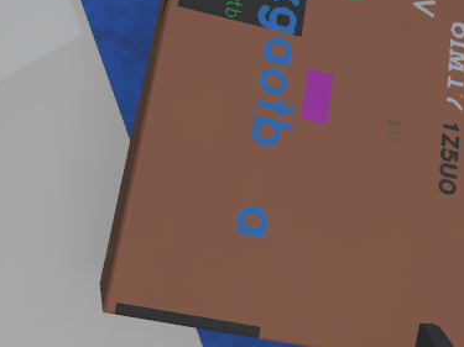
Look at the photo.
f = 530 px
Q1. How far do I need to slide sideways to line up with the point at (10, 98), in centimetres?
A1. left 8.7 centimetres

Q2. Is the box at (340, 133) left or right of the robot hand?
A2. right

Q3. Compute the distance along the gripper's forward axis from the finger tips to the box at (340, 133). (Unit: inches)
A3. 3.1 inches

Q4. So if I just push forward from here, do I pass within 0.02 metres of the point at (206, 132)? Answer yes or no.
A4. yes

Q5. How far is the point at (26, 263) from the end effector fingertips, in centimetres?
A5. 15.9 centimetres

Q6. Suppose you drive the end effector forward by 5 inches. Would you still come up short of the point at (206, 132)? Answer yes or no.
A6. no

